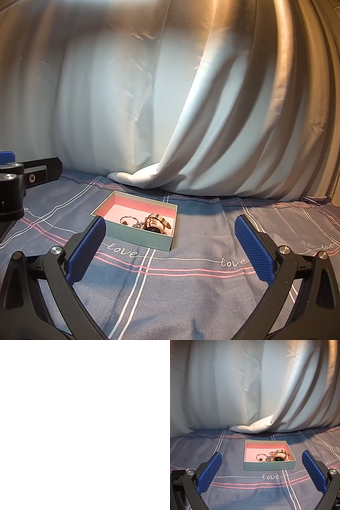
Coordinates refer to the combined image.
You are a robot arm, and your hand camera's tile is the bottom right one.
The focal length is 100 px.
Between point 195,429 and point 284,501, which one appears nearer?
point 284,501

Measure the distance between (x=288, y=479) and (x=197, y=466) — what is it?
0.372 metres

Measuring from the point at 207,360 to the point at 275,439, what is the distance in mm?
556

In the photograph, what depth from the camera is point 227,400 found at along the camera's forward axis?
515mm

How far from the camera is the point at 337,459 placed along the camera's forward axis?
0.346m

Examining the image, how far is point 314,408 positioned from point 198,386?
65.5 cm

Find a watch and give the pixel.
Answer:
(280,454)

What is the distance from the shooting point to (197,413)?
1.775ft

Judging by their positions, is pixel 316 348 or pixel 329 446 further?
pixel 329 446

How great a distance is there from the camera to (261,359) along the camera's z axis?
1.306 ft

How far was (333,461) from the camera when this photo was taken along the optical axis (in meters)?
0.345

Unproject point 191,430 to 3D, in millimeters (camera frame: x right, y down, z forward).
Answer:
(-480, 41, 645)

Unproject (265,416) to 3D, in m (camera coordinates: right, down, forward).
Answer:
(0.061, -0.049, 0.567)

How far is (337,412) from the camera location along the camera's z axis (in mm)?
620

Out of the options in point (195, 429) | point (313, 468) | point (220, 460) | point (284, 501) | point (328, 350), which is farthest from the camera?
point (195, 429)

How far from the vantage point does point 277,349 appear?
0.365 meters

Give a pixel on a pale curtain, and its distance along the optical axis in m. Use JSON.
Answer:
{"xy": [253, 378], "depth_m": 0.478}

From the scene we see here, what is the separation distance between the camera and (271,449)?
0.495 m

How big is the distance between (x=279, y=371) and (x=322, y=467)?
0.461m

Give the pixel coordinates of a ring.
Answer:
(260, 457)
